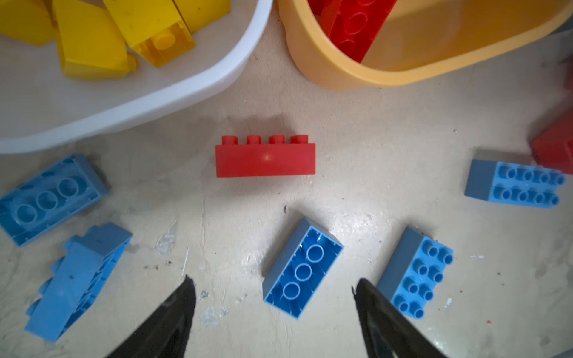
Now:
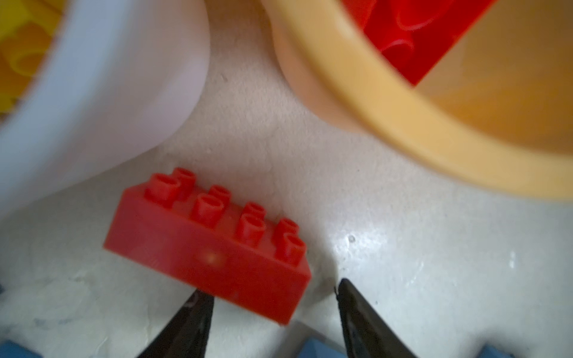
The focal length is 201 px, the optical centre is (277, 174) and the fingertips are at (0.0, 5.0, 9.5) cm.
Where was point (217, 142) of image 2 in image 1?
[250, 95]
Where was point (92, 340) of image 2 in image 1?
[166, 222]
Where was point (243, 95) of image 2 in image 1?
[266, 68]
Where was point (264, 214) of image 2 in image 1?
[283, 135]
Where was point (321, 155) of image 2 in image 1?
[310, 105]
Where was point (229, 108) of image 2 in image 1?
[258, 75]
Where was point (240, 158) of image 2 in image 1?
[263, 106]
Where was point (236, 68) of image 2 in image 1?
[262, 52]
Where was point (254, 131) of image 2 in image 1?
[272, 90]
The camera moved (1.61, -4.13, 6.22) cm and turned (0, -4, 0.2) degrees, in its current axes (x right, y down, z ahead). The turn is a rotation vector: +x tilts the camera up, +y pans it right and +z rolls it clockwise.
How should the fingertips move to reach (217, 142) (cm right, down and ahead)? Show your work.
Same point in image 1: (250, 95)
Lens distortion: small
With the camera's turn undone = (250, 95) rotated by (0, 4, -0.2) degrees = (264, 96)
Shift in x = 264 - 217 = 47 px
Pixels from centre = 264 - 277 = -13 px
Depth = (focal length · move right - pixels from centre · move ahead) / shift = (201 · 1.61 - (-13) · 6.22) / 47 = (323.61 - (-80.86)) / 47 = 404.47 / 47 = 8.6 cm
Right of the camera = (x - centre x) · depth / focal length = (217 - 277) · 8.6 / 201 = -2.6 cm
Down from the camera = (y - centre y) · depth / focal length = (142 - 174) · 8.6 / 201 = -1.4 cm
Offset = (right, down, depth) - fingertips = (-2.6, -1.4, 8.6) - (0.0, 5.0, 9.5) = (-2.6, -6.4, -0.9) cm
Between the fingers? no
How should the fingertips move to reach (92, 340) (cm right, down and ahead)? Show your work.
Same point in image 1: (166, 222)
Lens distortion: small
With the camera's turn undone = (166, 222) rotated by (0, 4, -0.2) degrees = (184, 221)
Shift in y = 221 - 340 = -119 px
Pixels from centre = 221 - 174 = 47 px
Depth = (focal length · move down - pixels from centre · move ahead) / shift = (201 · (-4.13) - 47 · 6.22) / (-119) = (-830.13 - 292.34) / (-119) = -1122.47 / (-119) = 9.4 cm
Right of the camera ≈ -8.7 cm
Down from the camera ≈ 7.4 cm
Offset = (right, down, depth) - fingertips = (-8.7, 7.4, 9.4) - (0.0, 5.0, 9.5) = (-8.7, 2.4, -0.1) cm
Between the fingers? no
